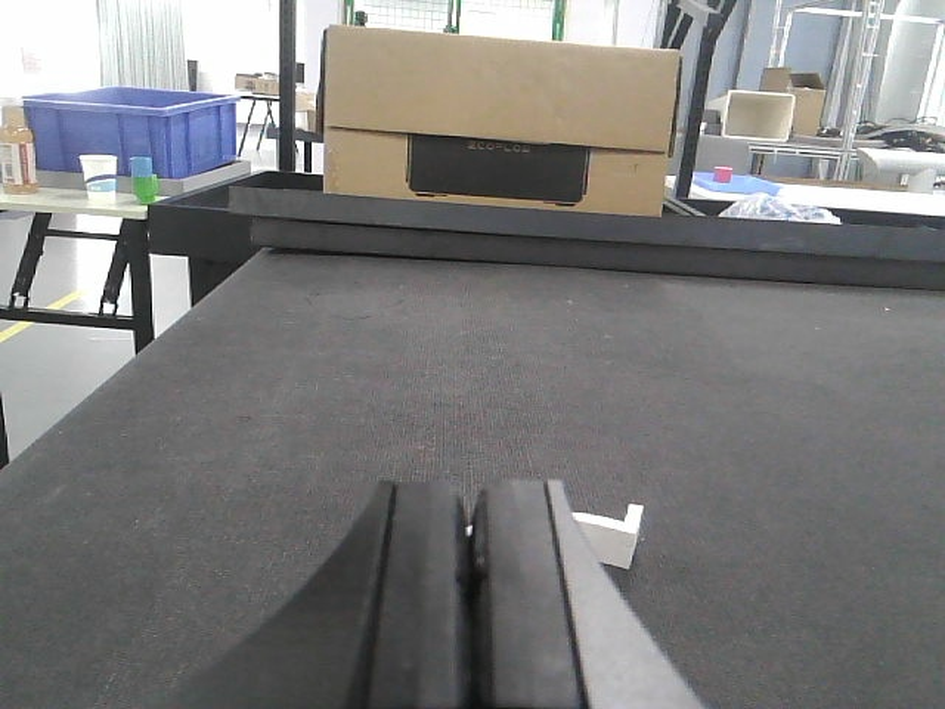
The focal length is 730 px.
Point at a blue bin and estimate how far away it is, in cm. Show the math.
Pixel: (132, 126)
Opposite edges: (29, 126), (235, 138)
Size in the image = √((235 − 29)² + (138 − 126)²) = 206 px
Physical size ≈ 45.7 cm
Distance from the camera = focal length × physical size / size in the image = 730 × 45.7 / 206 = 161.9 cm
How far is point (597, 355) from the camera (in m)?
0.679
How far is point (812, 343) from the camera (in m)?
0.754
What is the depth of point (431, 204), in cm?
95.4
